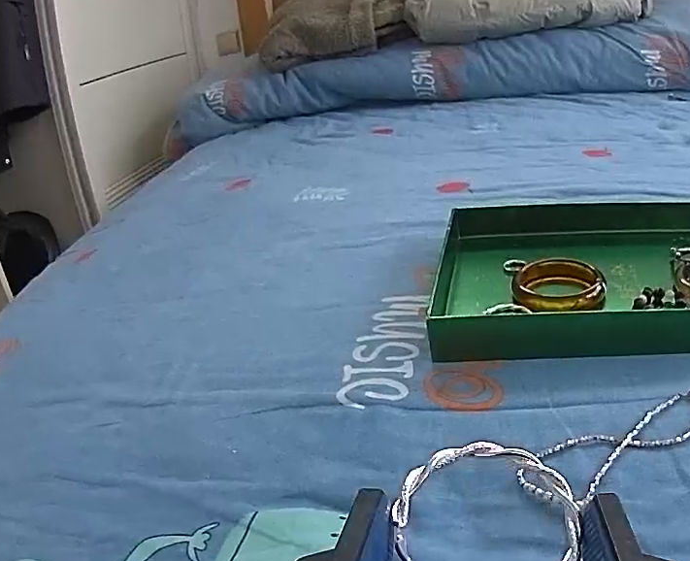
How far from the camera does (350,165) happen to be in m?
0.94

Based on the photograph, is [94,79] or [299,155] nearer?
[299,155]

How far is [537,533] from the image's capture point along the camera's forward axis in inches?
10.41

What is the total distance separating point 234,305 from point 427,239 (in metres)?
0.20

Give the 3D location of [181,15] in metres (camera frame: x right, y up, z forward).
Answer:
(-0.611, 0.924, 1.908)

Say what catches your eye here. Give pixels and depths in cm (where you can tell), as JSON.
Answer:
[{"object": "amber bangle", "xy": [559, 284]}, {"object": "silver chain necklace", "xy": [635, 441]}, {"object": "twisted silver bangle", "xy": [486, 532]}, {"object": "green tray", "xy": [630, 344], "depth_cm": 36.3}]

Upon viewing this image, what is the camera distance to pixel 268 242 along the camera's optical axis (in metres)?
0.70

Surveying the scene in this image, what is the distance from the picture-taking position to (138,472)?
376 millimetres

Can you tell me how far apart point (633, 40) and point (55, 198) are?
1.54m

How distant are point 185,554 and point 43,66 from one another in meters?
1.44

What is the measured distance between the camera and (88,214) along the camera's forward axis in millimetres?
1529

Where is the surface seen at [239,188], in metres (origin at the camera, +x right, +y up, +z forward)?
(-0.173, 0.147, 0.948)

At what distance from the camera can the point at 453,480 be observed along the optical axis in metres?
0.31

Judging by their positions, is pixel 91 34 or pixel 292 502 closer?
pixel 292 502

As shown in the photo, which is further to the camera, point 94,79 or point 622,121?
point 94,79

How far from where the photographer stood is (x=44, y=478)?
15.54 inches

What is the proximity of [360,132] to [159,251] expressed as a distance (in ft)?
1.74

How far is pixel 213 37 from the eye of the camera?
1.98 meters
